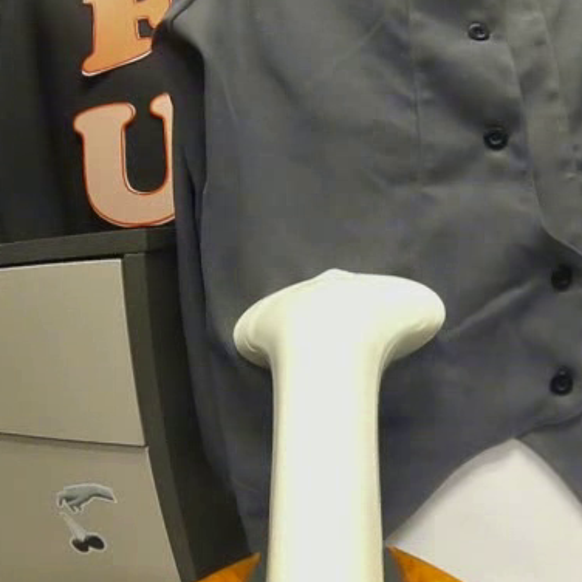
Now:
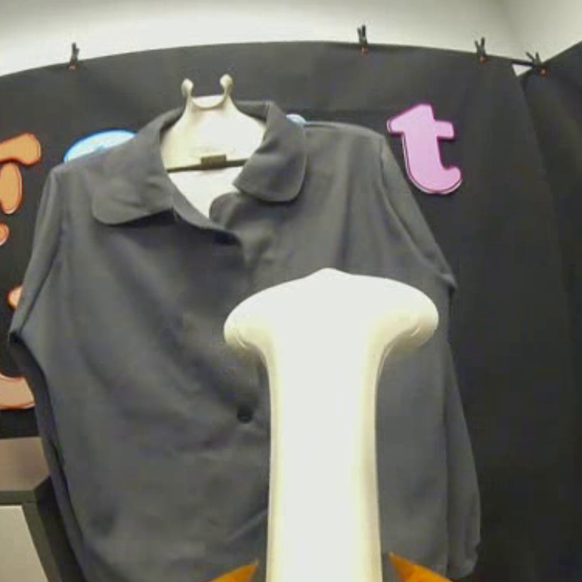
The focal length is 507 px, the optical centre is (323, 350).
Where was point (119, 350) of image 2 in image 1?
[313, 53]
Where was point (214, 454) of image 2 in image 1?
[442, 190]
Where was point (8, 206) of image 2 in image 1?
[155, 20]
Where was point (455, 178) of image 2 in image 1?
out of view
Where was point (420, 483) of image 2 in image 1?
out of view
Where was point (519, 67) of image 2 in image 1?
out of view
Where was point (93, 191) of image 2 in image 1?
out of view
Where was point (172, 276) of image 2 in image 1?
out of view
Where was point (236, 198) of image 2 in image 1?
out of view
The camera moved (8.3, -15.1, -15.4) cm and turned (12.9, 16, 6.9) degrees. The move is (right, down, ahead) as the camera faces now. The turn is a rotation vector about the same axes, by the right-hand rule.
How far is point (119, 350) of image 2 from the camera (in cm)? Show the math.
Same point in image 1: (313, 53)
Lens distortion: too large to triangulate
Depth ≈ 46.0 cm
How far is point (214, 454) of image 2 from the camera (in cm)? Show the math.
Same point in image 1: (442, 190)
Lens distortion: too large to triangulate
Depth ≈ 46.5 cm
